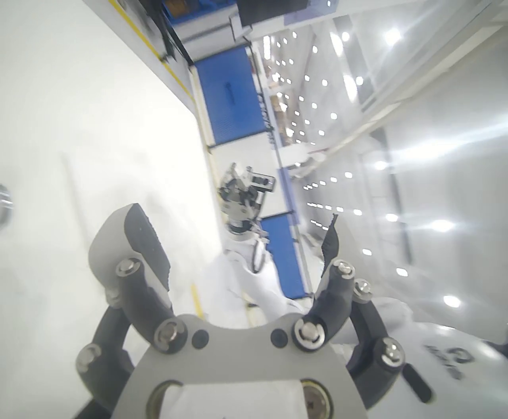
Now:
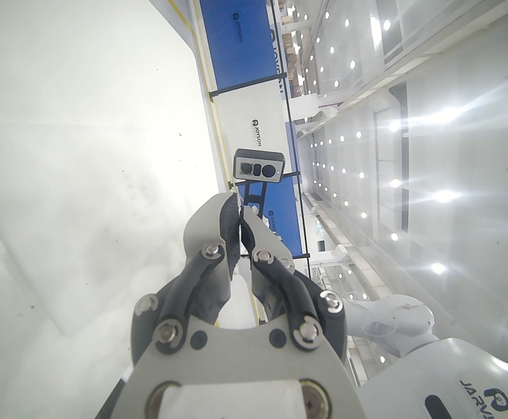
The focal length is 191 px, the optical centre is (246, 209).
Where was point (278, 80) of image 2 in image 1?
[267, 133]
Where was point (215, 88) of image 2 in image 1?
[213, 142]
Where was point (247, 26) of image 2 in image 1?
[239, 93]
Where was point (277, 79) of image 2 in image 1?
[266, 132]
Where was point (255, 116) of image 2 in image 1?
[249, 163]
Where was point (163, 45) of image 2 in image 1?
[171, 112]
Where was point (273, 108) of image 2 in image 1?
[265, 156]
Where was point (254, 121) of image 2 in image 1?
[248, 167]
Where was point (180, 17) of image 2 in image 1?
[183, 88]
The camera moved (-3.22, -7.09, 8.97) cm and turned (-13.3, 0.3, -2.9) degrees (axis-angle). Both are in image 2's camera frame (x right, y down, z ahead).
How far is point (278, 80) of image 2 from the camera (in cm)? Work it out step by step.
Match in image 1: (267, 133)
Lens distortion: small
Without the rotation = (267, 133) rotated by (13.3, -0.3, 2.9) degrees = (274, 77)
Disparity in x = 274 - 278 = -4 px, too small to triangulate
Estimated depth ≈ 264.1 cm
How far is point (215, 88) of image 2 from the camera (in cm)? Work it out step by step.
Match in image 1: (213, 142)
Lens distortion: small
Without the rotation = (213, 142) rotated by (13.3, -0.3, 2.9) degrees = (213, 85)
Disparity in y = 85 - 88 = -3 px, too small to triangulate
Estimated depth ≈ 280.3 cm
